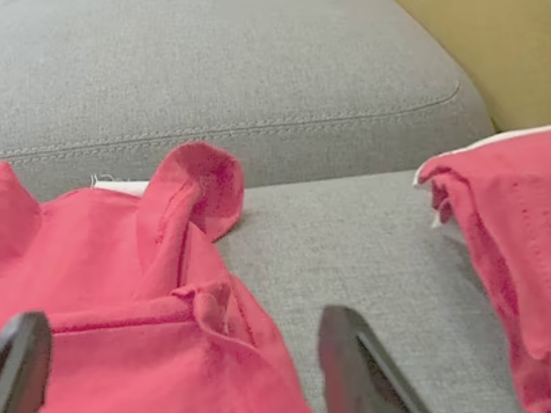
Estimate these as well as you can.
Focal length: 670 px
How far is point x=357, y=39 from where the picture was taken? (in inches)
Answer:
Its depth is about 23.8 inches.
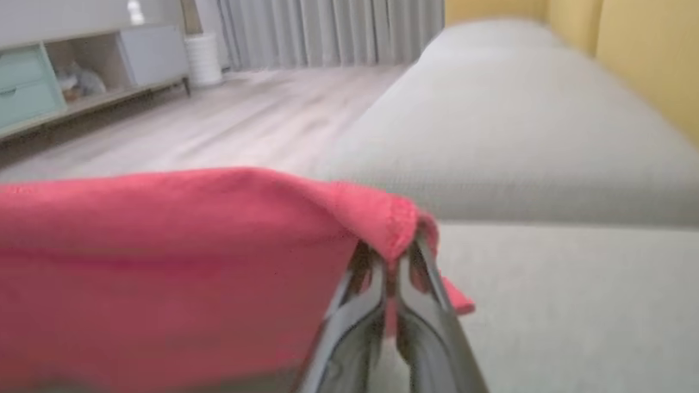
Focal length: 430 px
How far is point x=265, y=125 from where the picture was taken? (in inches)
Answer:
Its depth is about 85.0 inches.
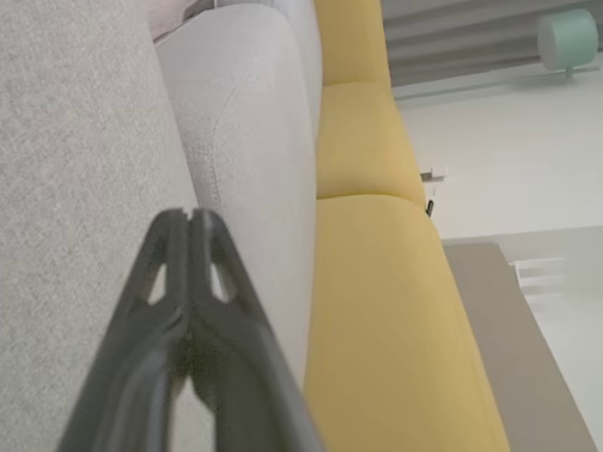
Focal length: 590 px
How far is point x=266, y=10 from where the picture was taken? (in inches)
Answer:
Its depth is about 56.6 inches.
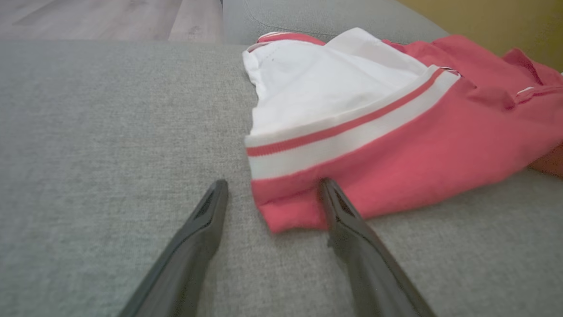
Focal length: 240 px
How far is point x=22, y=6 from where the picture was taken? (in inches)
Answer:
Its depth is about 39.9 inches.
